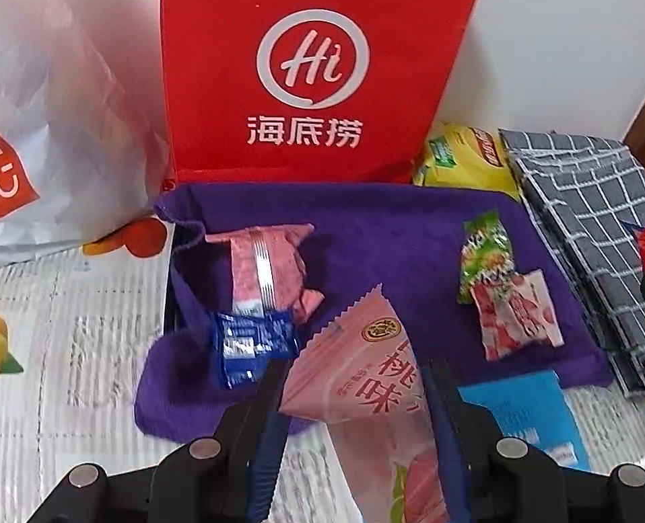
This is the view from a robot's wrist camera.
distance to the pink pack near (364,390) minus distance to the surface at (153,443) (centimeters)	-13.8
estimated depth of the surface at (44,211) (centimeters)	27.6
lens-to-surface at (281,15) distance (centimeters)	25.2
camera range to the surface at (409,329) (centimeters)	32.0
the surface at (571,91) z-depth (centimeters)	46.5
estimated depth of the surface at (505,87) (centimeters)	45.2
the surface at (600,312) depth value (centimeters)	32.5
